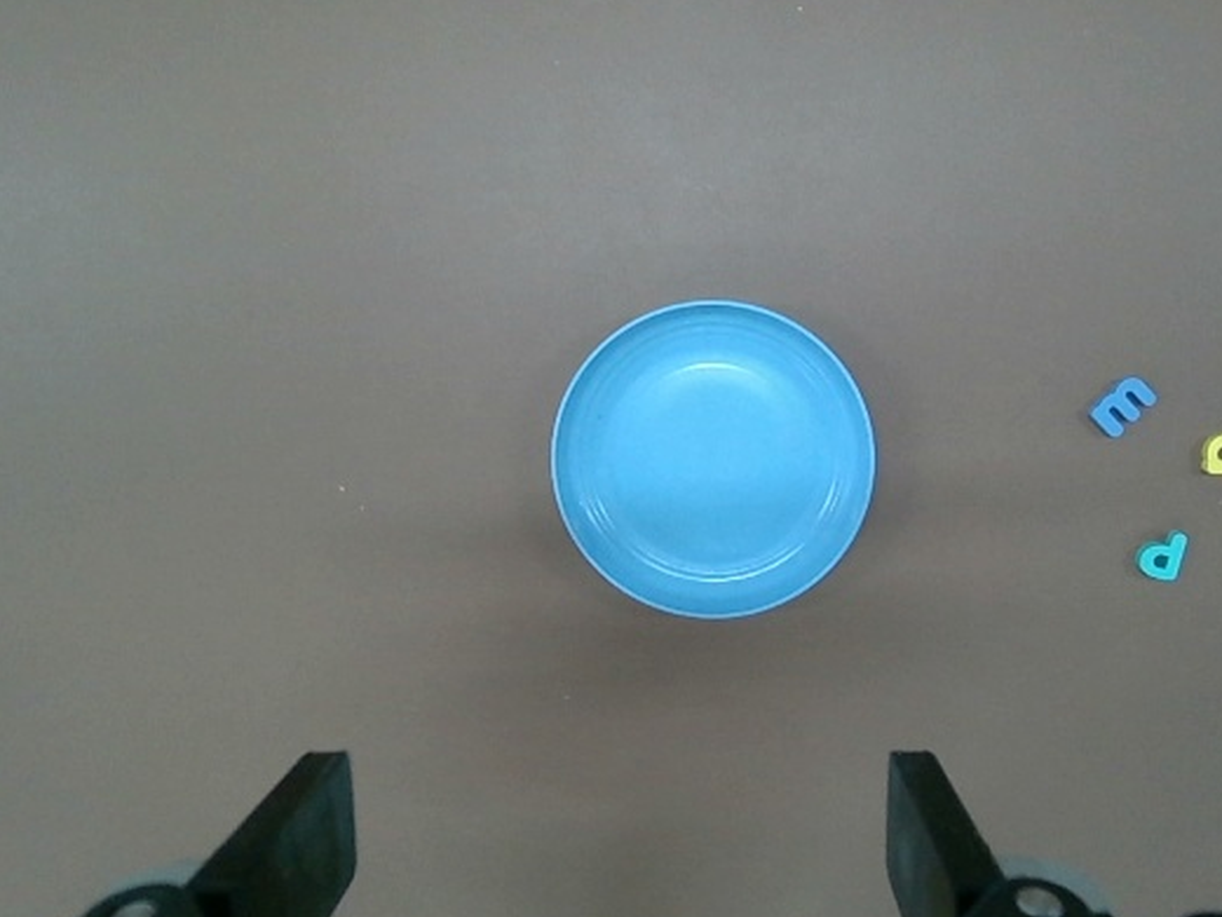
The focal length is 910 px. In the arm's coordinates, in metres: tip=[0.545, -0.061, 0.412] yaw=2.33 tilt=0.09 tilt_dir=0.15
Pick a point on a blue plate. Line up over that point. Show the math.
Blue plate: at (711, 435)
Spot straight below the gripper: (698, 421)
Gap right in the picture ~ 0.008 m
Gap up in the picture ~ -0.009 m
Picture right, in the arm's axes = (cos(yaw), sin(yaw)) = (cos(2.33), sin(2.33)) = (-0.688, 0.725)
Picture up, in the arm's axes = (-sin(yaw), cos(yaw)) = (-0.725, -0.688)
Move = gap right * picture right + gap up * picture up = 0.008 * (-0.688, 0.725) + (-0.009) * (-0.725, -0.688) = (0.001, 0.012) m
Goal = tip + move = (0.545, -0.061) + (0.001, 0.012) = (0.546, -0.049) m
Distance to move = sqrt(0.001**2 + 0.012**2) = 0.012 m
Lined up to begin with (within 0.02 m)? 0.012 < 0.02, so yes
